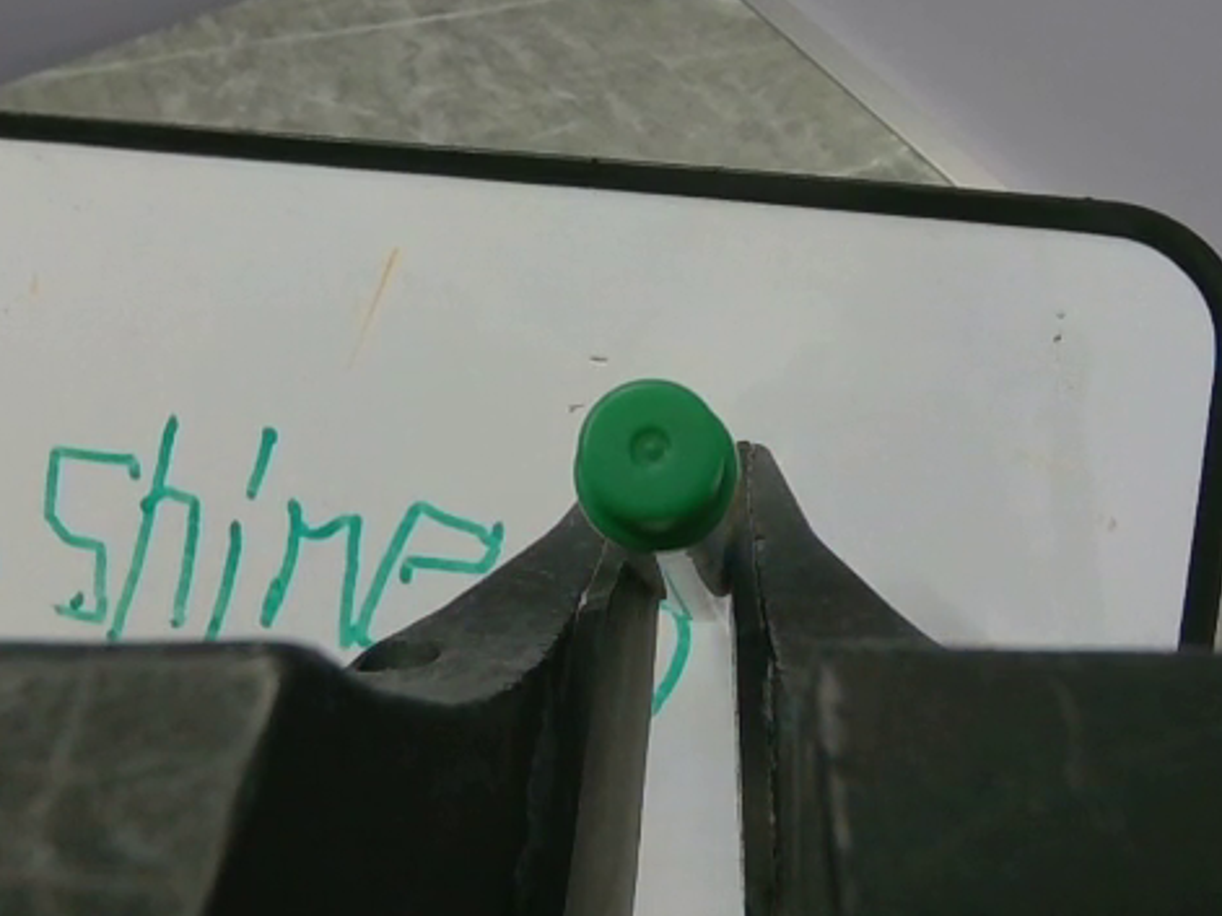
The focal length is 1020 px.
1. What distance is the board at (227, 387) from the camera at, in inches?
8.3 in.
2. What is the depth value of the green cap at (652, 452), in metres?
0.094 m.
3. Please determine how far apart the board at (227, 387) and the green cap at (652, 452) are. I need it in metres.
0.152 m.
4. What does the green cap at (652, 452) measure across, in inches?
0.6 in.
